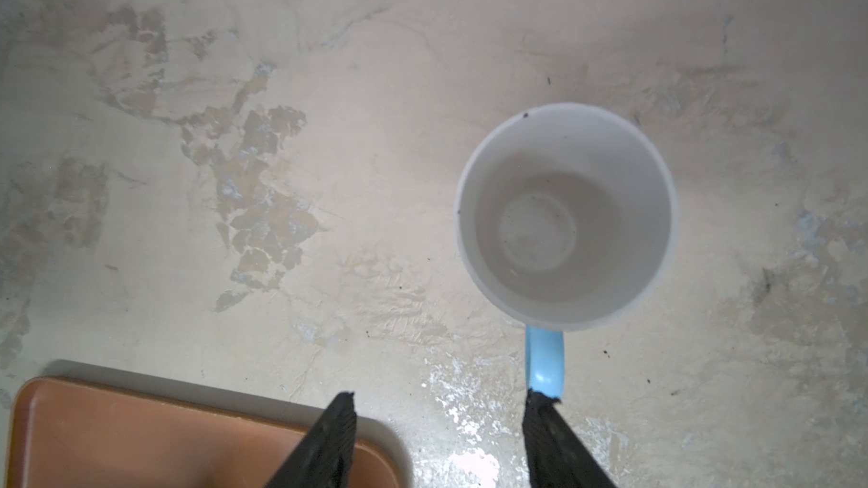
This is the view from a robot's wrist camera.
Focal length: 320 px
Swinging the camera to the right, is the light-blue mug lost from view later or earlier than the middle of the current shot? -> later
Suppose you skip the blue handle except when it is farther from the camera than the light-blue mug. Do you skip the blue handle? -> yes
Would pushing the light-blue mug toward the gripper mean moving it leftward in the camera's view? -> yes
